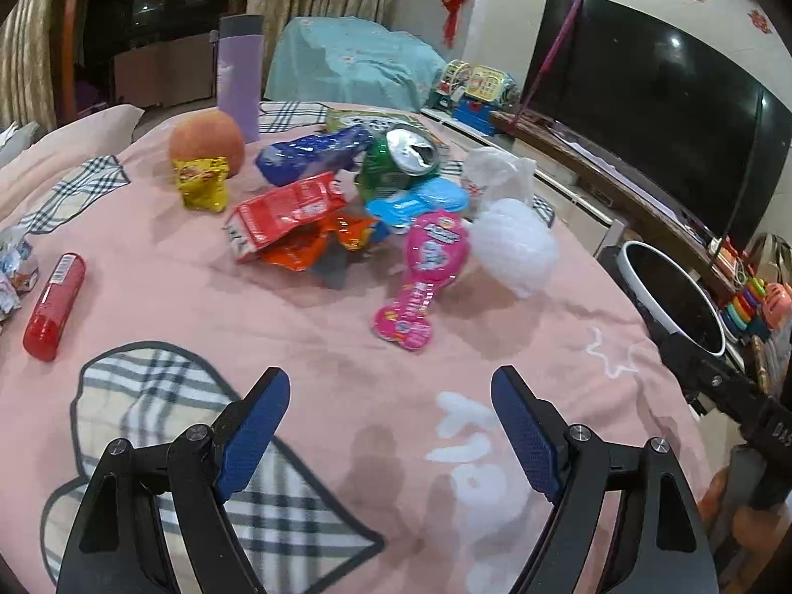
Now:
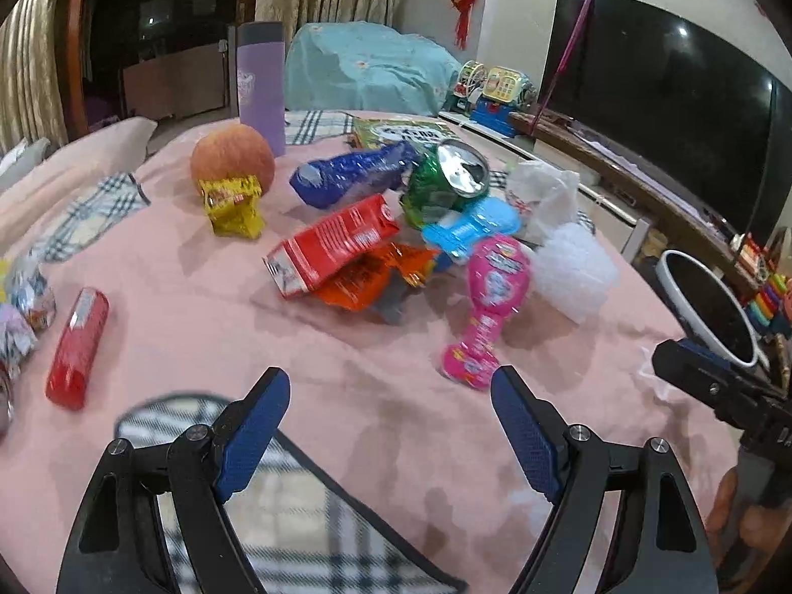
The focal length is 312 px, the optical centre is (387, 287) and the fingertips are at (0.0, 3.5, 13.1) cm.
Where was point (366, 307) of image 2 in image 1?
[307, 269]
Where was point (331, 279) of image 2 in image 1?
[278, 243]
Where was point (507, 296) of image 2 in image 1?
[442, 264]
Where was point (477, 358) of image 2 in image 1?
[409, 319]
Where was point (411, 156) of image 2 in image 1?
[364, 138]
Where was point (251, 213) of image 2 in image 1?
[218, 189]
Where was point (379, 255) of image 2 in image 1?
[325, 225]
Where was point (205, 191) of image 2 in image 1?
[178, 169]
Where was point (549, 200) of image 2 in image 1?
[499, 182]
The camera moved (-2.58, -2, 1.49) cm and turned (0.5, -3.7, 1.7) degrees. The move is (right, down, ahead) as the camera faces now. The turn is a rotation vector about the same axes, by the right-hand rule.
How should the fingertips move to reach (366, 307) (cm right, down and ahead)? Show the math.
Same point in image 1: (307, 269)
Lens distortion: small
With the camera's turn undone = (307, 269) rotated by (-0.5, 3.7, -1.7) degrees = (328, 274)
Disparity in x = 328 - 366 = -38 px
Pixels from centre = 328 - 387 = -59 px
Depth = (focal length * move right - pixels from centre * move ahead) / disparity = (312 * (-2.58) - (-59) * 1.49) / (-38) = (-804.96 - (-87.91)) / (-38) = -717.05 / (-38) = 18.9 cm
Right of the camera = (x - centre x) * depth / focal length = (366 - 387) * 18.9 / 312 = -1.3 cm
Down from the camera = (y - centre y) * depth / focal length = (307 - 287) * 18.9 / 312 = 1.2 cm
From the fingertips = (right, down, depth) - fingertips = (-1.3, 1.2, 18.9) - (0.0, 3.5, 13.1) = (-1.3, -2.3, 5.8) cm
If I closed now, would that point be between the fingertips? no
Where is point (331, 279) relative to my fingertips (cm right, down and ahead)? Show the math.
Same point in image 1: (278, 243)
Lens distortion: too large to triangulate
Estimated depth ≈ 18.9 cm
Right of the camera = (x - centre x) * depth / focal length = (331 - 387) * 18.9 / 312 = -3.4 cm
Down from the camera = (y - centre y) * depth / focal length = (279 - 287) * 18.9 / 312 = -0.5 cm
From the fingertips = (right, down, depth) - fingertips = (-3.4, -0.5, 18.9) - (0.0, 3.5, 13.1) = (-3.4, -4.0, 5.8) cm
If I closed now, would that point be between the fingertips? no
